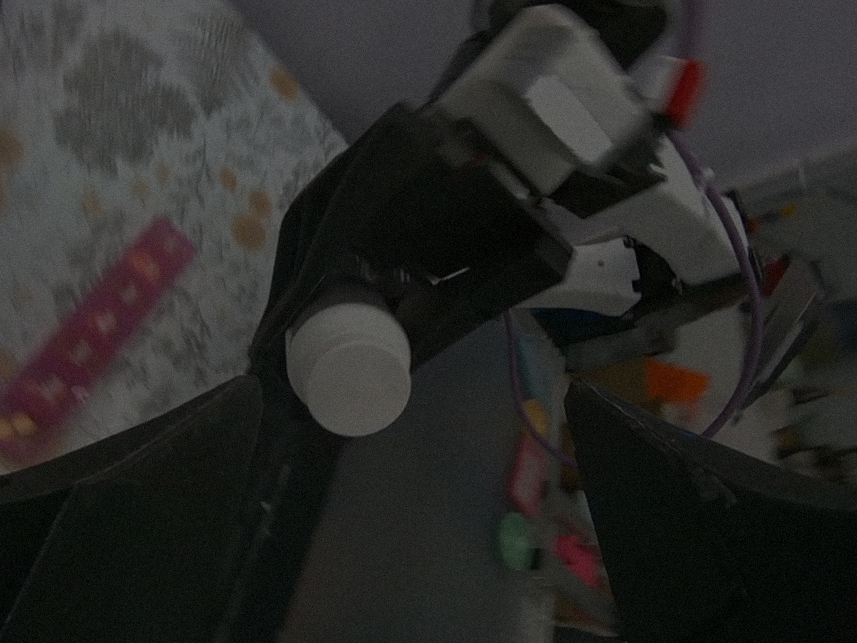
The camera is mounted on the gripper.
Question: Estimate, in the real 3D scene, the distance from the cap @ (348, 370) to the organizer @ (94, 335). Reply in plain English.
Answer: The real-world distance between the cap @ (348, 370) and the organizer @ (94, 335) is approximately 26cm.

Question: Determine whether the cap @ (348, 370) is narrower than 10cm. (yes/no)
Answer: Yes

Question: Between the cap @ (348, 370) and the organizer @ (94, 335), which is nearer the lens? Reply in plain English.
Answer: Depth-wise, of the organizer @ (94, 335) and the cap @ (348, 370), the nearer is the cap.

